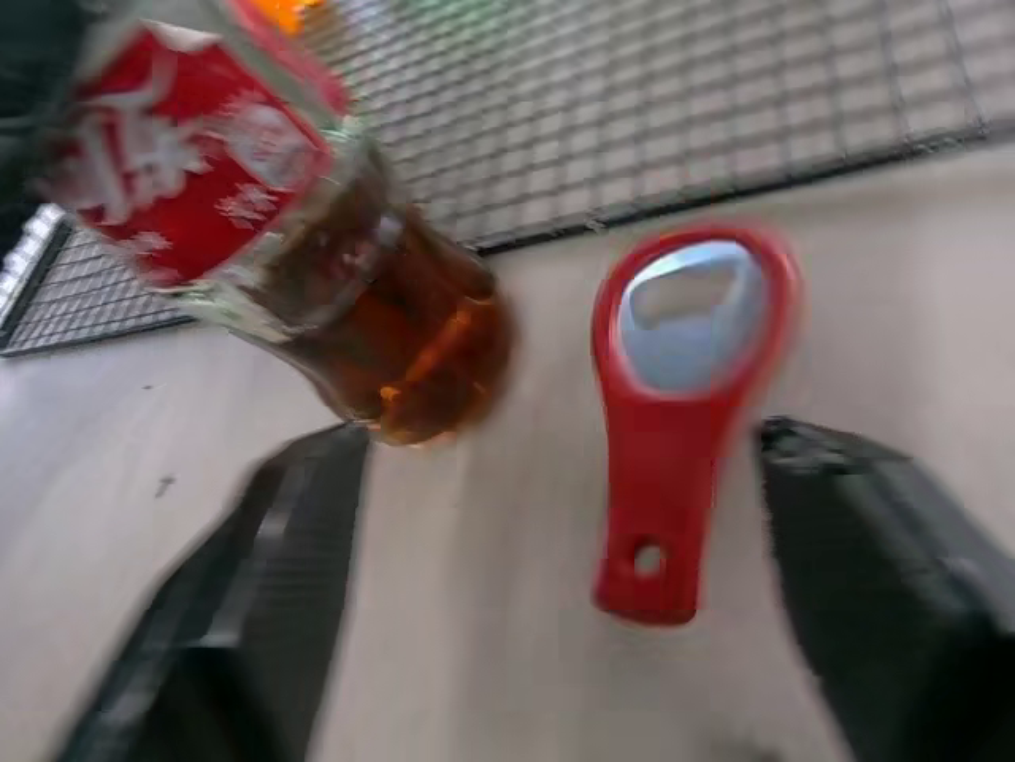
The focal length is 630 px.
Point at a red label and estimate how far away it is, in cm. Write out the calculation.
Pixel: (184, 157)
Opposite edges: (105, 234), (253, 77)
Size in the image = √((253 - 105)² + (234 - 77)²) = 216 px
True size ≈ 3.7 cm
Distance = focal length · true size / size in the image = 630 · 3.7 / 216 = 10.8 cm
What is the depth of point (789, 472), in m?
0.085
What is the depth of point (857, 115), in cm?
15.8
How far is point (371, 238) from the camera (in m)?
0.132
